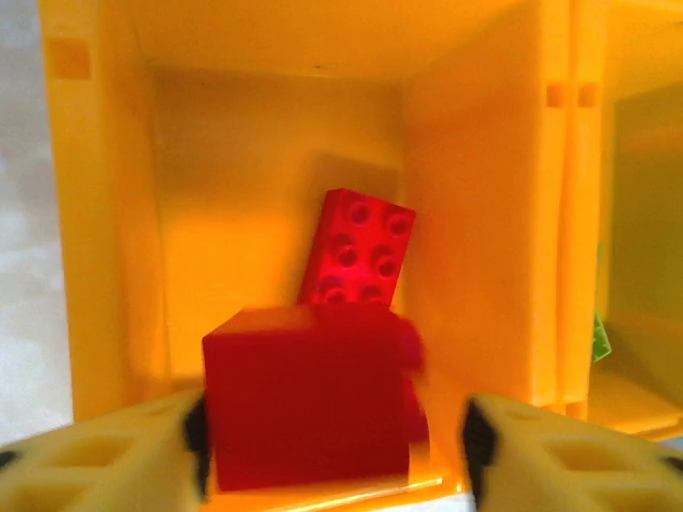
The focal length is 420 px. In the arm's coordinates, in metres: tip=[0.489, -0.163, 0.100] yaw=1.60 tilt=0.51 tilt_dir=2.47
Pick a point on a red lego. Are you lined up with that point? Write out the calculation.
Red lego: pixel (364, 229)
Going straight down, the gripper lands at: (338, 412)
Gap right in the image ≈ 0.030 m
Gap up in the image ≈ 0.040 m
Image right, in the arm's axes = (cos(yaw), sin(yaw)) = (cos(1.60), sin(1.60)) = (-0.029, 1.000)
Image up, in the arm's axes = (-sin(yaw), cos(yaw)) = (-1.000, -0.029)
Move = gap right × image right + gap up × image up = 0.030 × (-0.029, 1.000) + 0.040 × (-1.000, -0.029) = (-0.041, 0.029) m
New position = tip + move = (0.489, -0.163) + (-0.041, 0.029) = (0.448, -0.134) m
Distance to move = √((-0.041)² + 0.029²) = 0.050 m
Lined up (within 0.02 m)? 0.050 ≥ 0.02, so no
